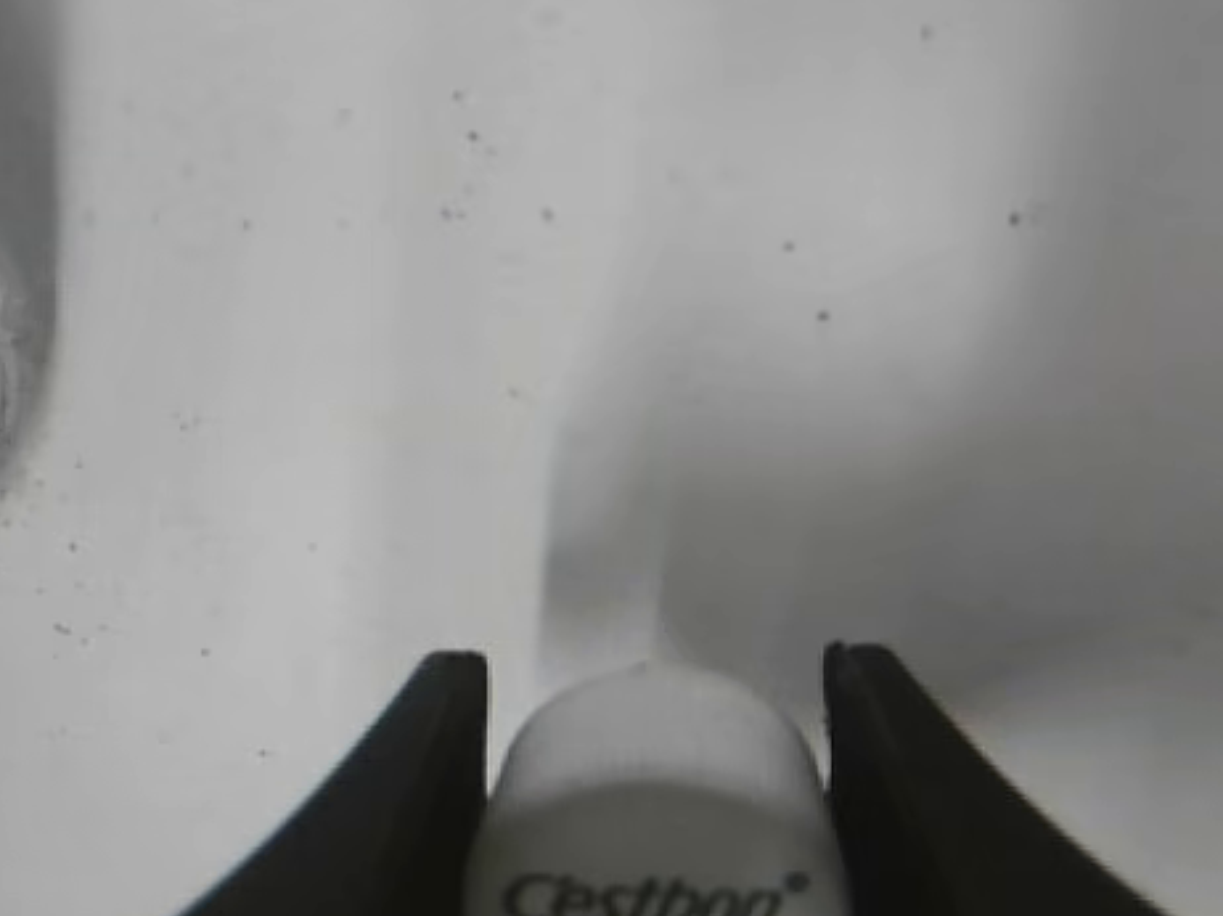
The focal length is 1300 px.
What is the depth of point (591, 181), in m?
0.127
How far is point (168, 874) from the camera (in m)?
0.169
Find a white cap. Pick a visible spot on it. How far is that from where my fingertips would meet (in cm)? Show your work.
Where the fingertips would meet: at (660, 755), depth ≈ 12.1 cm
White cap: at (655, 890), depth ≈ 9.8 cm
Forward = object depth - fingertip depth = 9.8 - 12.1 = -2.3 cm
Right of the fingertips ≈ 0.0 cm
Down from the fingertips ≈ 0.5 cm
Straight-line distance = √(forward² + right² + down²) = √((-2.3)² + 0.0² + 0.5²) = 2.4 cm
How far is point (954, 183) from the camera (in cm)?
11.7
